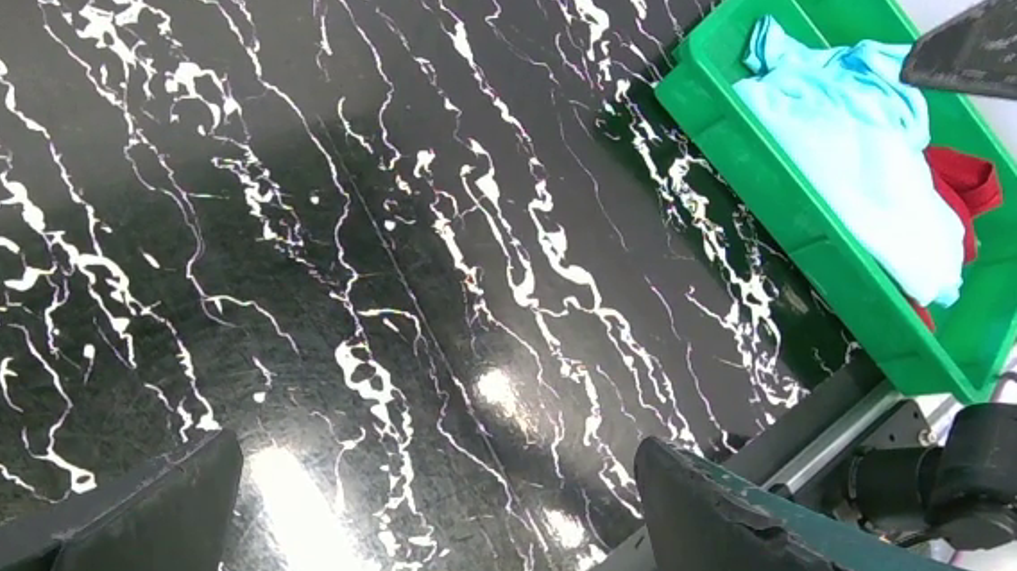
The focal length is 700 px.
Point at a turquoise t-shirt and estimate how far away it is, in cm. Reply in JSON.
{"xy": [853, 140], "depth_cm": 54.1}
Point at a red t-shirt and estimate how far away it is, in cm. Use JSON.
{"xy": [967, 185], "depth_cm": 62.9}
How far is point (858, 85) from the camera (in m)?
0.55
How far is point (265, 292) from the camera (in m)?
0.40
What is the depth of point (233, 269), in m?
0.40
